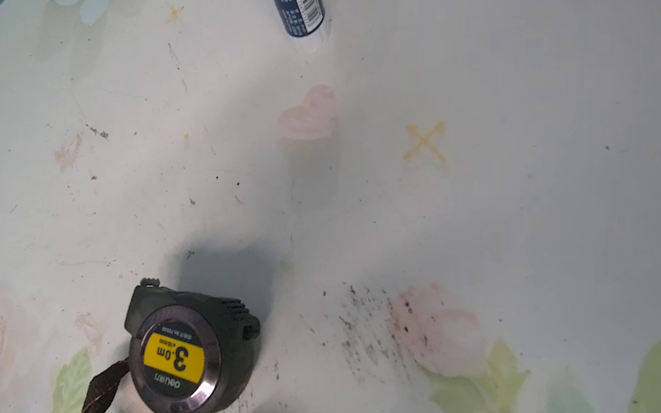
Determine the additional camera distance of the surface at (7, 165) over the surface at (109, 396). Answer in cm. Answer in JSON.
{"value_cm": 9.9}
How far into the scene is the surface at (653, 338), counting from the camera? Answer in cm. Answer in JSON.
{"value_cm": 17.2}
How far do you reckon the surface at (653, 338) is from the surface at (7, 165)? Answer in cm. Answer in JSON.
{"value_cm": 42.6}
The surface at (362, 60) is how far from the camera? Answer in cm. Answer in JSON.
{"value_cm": 24.0}
